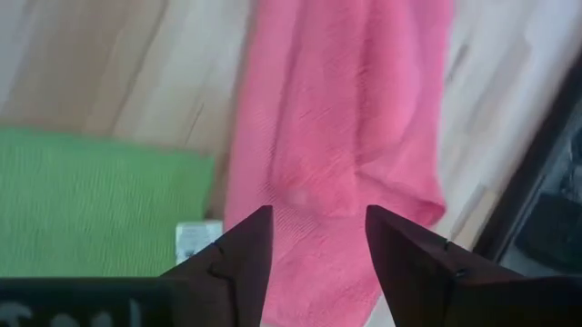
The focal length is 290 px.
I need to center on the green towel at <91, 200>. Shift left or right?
That's left.

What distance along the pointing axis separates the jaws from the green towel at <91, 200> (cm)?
Still 1.7 cm.

